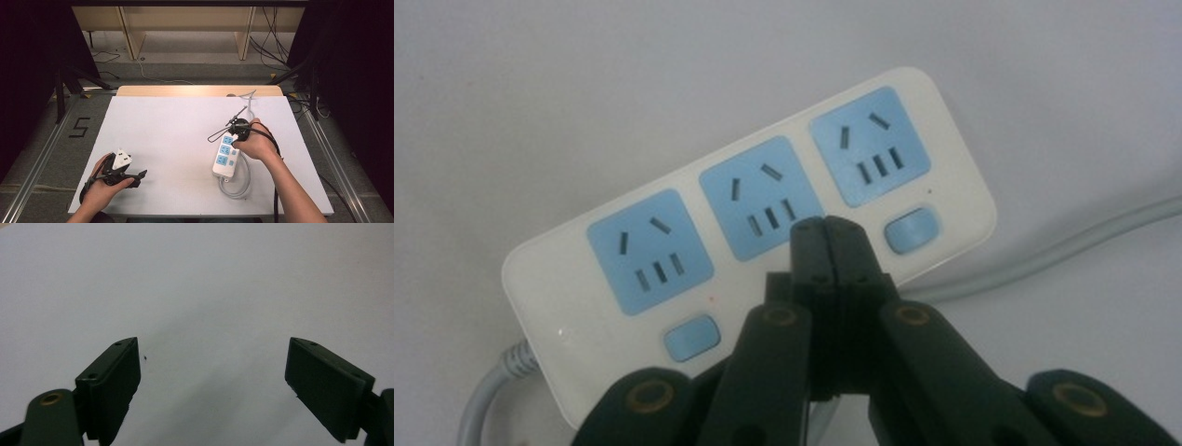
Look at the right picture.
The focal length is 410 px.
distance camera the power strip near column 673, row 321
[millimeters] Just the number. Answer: 136
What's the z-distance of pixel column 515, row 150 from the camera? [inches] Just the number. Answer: 6.5
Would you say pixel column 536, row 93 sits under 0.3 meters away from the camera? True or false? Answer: true
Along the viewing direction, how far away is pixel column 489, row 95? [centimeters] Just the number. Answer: 16.7
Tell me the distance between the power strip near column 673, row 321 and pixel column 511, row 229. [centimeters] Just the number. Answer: 8.5
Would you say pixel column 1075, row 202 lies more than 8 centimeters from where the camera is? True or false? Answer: true
